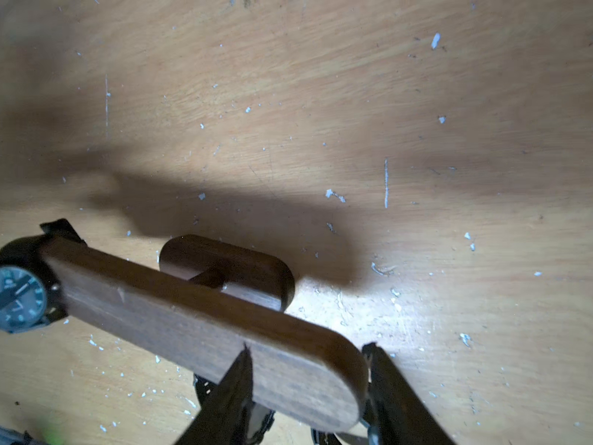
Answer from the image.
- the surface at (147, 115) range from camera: 0.239 m
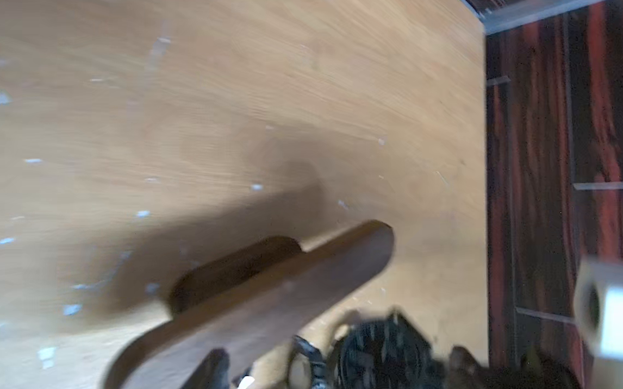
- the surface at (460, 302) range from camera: 0.638 m
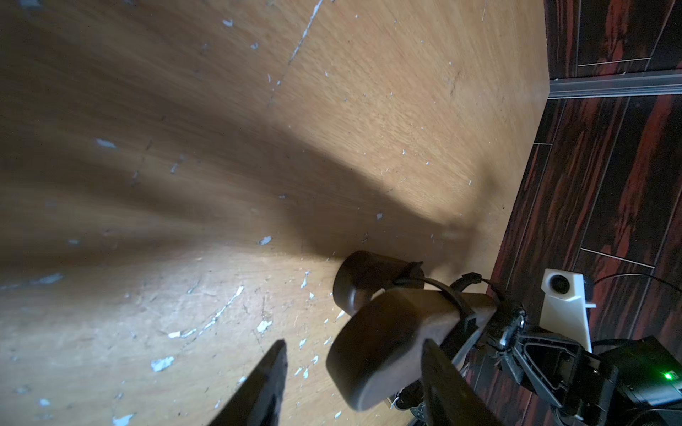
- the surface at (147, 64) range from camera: 0.087 m
